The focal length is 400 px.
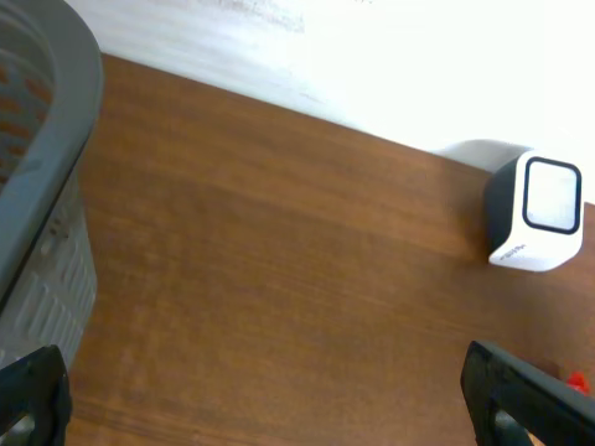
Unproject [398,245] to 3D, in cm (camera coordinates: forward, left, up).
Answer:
(50.2, -12.2, -2.8)

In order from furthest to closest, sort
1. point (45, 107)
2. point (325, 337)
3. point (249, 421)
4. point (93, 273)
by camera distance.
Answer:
point (325, 337)
point (249, 421)
point (93, 273)
point (45, 107)

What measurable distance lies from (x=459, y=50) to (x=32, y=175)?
1.439ft

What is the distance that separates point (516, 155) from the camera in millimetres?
560

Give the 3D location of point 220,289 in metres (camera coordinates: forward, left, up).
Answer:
(0.423, 0.083, -0.071)

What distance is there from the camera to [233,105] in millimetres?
535

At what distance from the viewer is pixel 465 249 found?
1.715 feet

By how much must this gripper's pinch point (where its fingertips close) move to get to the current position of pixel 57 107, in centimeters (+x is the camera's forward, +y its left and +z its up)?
(6.2, 9.0, 8.1)

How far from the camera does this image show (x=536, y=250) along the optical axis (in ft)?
1.602

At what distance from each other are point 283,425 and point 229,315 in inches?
4.61

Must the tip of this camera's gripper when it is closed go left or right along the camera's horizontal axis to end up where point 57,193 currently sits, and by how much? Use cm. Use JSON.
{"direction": "left", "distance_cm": 8.3}

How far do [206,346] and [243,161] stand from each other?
0.227m

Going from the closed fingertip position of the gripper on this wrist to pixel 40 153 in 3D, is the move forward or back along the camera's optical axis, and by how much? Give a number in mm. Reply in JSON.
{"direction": "forward", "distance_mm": 52}

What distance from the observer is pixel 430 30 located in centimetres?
42.9

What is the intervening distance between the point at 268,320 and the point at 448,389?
205 millimetres

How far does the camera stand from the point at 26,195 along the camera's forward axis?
13.8 cm

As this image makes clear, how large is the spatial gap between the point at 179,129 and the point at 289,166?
0.147 m

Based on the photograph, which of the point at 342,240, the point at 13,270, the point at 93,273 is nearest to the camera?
the point at 13,270

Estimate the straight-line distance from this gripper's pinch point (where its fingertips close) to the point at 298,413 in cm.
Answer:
33.1

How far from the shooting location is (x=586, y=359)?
1.625 feet

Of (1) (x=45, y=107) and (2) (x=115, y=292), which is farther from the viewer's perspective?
(2) (x=115, y=292)

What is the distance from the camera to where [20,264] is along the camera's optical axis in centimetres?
13.3

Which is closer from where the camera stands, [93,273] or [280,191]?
[93,273]

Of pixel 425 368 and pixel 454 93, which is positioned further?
pixel 454 93

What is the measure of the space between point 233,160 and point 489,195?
335mm

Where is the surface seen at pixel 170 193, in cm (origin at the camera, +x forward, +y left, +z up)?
(45.7, 14.7, 3.4)

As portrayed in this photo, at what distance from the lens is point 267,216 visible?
1.558 feet
